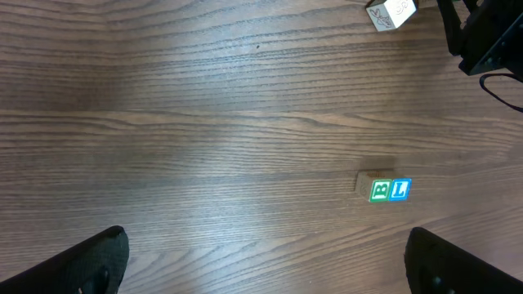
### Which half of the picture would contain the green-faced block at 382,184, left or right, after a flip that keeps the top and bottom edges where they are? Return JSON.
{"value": "left"}

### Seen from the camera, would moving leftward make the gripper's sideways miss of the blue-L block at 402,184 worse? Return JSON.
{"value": "yes"}

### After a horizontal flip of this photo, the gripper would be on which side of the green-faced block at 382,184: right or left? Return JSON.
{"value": "right"}

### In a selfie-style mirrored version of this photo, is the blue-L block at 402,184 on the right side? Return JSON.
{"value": "no"}

